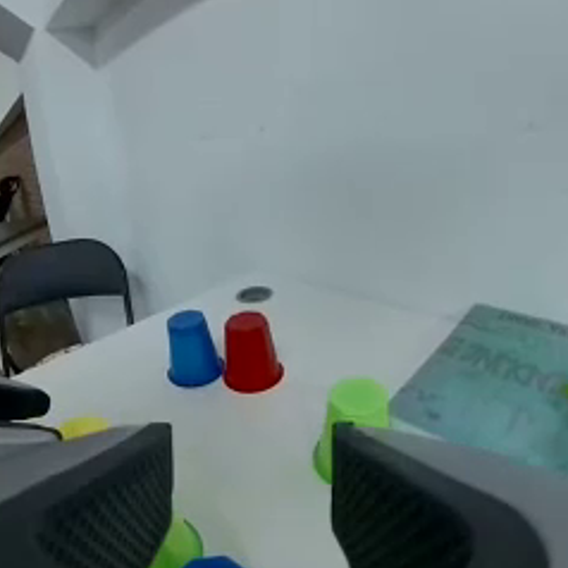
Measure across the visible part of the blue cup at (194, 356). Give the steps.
Real span ≈ 9.0 cm
Opposite edges: (194, 311), (194, 385)
Span in the image = 385 − 311 = 74 px
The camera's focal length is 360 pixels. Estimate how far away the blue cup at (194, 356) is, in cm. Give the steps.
Depth = focal length × real span / span in the image = 360 × 9.0 / 74 = 43.8 cm
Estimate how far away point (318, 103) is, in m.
0.542
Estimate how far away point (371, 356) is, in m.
0.432
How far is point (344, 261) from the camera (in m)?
0.599
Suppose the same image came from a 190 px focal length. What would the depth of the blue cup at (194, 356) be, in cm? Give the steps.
Depth = focal length × real span / span in the image = 190 × 9.0 / 74 = 23.1 cm
